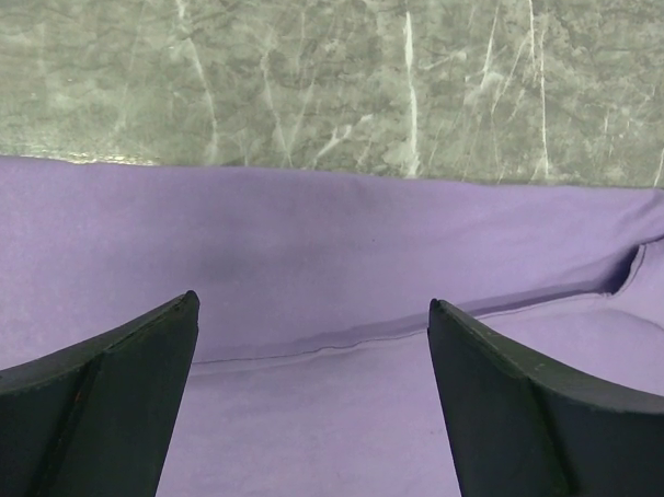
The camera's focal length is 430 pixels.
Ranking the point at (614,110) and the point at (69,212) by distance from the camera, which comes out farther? the point at (614,110)
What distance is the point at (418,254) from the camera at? about 27.9 cm
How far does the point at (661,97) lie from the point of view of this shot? about 35.0 cm
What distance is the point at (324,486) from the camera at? about 27.5 cm
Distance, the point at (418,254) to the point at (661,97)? about 25.8 cm
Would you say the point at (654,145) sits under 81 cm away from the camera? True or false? true
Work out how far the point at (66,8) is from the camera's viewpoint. about 19.5 cm
